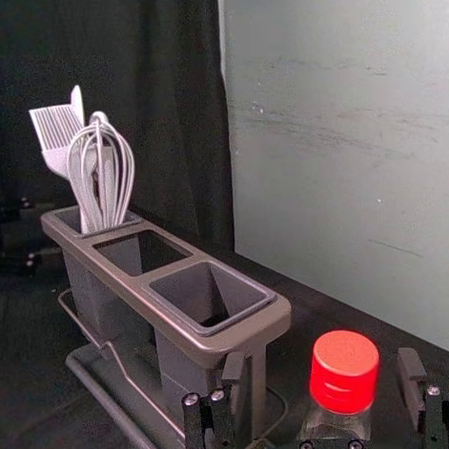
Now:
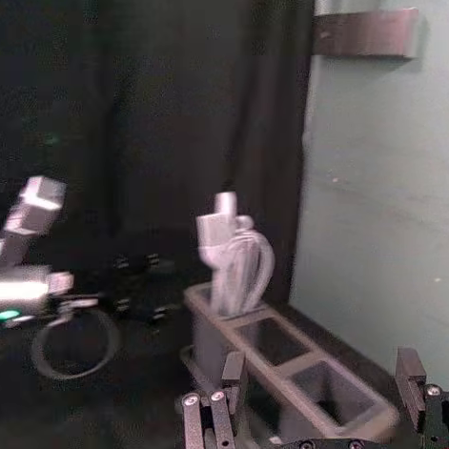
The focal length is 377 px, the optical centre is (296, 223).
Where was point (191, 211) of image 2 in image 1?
hidden
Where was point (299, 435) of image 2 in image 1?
[171, 355]
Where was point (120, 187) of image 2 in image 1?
[6, 143]
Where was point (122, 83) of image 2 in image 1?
out of view
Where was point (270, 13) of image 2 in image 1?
out of view
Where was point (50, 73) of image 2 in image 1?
out of view
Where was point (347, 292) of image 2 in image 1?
[291, 231]
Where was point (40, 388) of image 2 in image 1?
out of view
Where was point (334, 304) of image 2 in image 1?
[280, 247]
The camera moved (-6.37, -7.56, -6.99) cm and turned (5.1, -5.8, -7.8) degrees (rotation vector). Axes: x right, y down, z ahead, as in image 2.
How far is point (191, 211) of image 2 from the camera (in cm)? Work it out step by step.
Match in image 1: hidden, so can't triangulate
Depth by eye: about 98.8 cm
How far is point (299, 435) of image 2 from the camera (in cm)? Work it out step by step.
Match in image 1: (171, 355)
Lens distortion: small
With the camera's turn undone = (171, 355) rotated by (-5.1, 5.8, 7.8) degrees = (190, 373)
Disparity in x = 190 - 299 = -109 px
Pixels from centre = 190 - 296 = -106 px
Depth = (focal length * move right - pixels from centre * move ahead) / disparity = (377 * (-6.37) - (-106) * (-6.99)) / (-109) = (-2401.49 - 740.94) / (-109) = -3142.43 / (-109) = 28.8 cm
